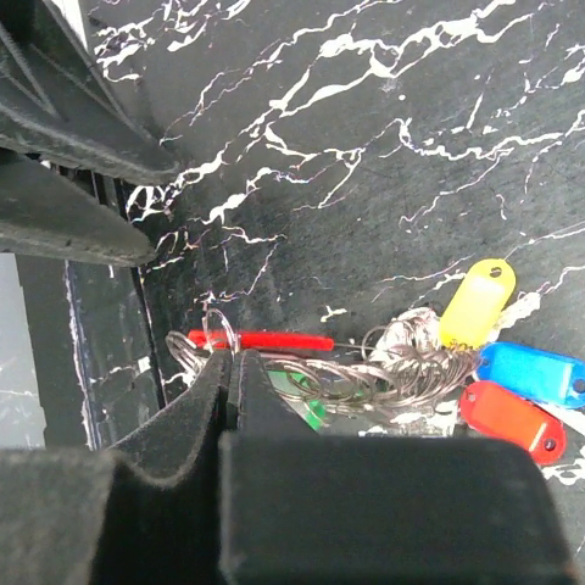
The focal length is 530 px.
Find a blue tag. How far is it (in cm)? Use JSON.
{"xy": [546, 377], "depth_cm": 22.7}
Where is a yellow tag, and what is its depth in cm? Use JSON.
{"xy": [467, 322], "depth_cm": 25.1}
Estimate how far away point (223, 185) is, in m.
0.347
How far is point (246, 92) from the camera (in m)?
0.346
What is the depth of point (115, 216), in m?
0.183
